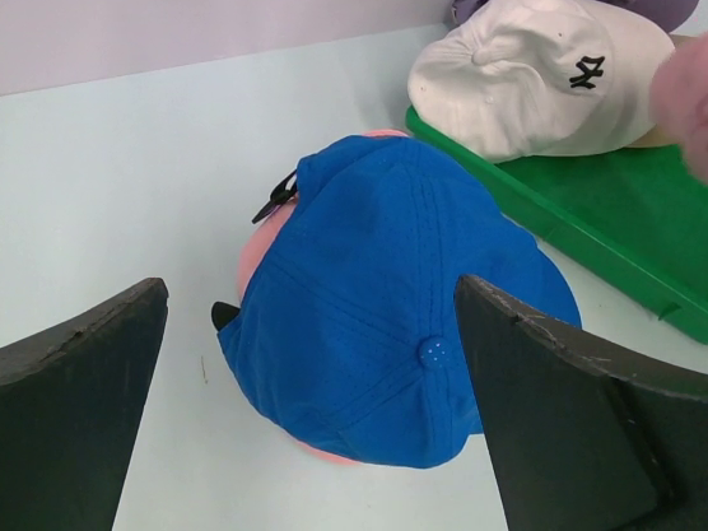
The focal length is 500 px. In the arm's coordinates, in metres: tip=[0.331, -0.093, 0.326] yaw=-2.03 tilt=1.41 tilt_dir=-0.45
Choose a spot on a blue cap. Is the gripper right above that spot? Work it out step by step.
Blue cap: pixel (343, 352)
Going straight down, the gripper lands at: (313, 376)
Error right in the image ≈ 0.014 m
Error up in the image ≈ 0.009 m
Image right, in the arm's axes = (cos(yaw), sin(yaw)) = (cos(-2.03), sin(-2.03)) = (-0.443, -0.896)
Image up, in the arm's axes = (-sin(yaw), cos(yaw)) = (0.896, -0.443)
Move = error right × image right + error up × image up = 0.014 × (-0.443, -0.896) + 0.009 × (0.896, -0.443) = (0.002, -0.017) m
New position = tip + move = (0.331, -0.093) + (0.002, -0.017) = (0.333, -0.110) m
Distance to move = √(0.002² + (-0.017)²) = 0.017 m
Lined up (within 0.02 m)? 0.017 < 0.02, so yes
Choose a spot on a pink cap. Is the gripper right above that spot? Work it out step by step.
Pink cap: pixel (685, 82)
Going straight down, the gripper lands at: (313, 376)
Error right in the image ≈ 0.285 m
Error up in the image ≈ 0.228 m
Image right, in the arm's axes = (cos(yaw), sin(yaw)) = (cos(-2.03), sin(-2.03)) = (-0.443, -0.896)
Image up, in the arm's axes = (-sin(yaw), cos(yaw)) = (0.896, -0.443)
Move = error right × image right + error up × image up = 0.285 × (-0.443, -0.896) + 0.228 × (0.896, -0.443) = (0.078, -0.356) m
New position = tip + move = (0.331, -0.093) + (0.078, -0.356) = (0.409, -0.449) m
Distance to move = √(0.078² + (-0.356)²) = 0.364 m
Lined up (within 0.02 m)? 0.364 ≥ 0.02, so no
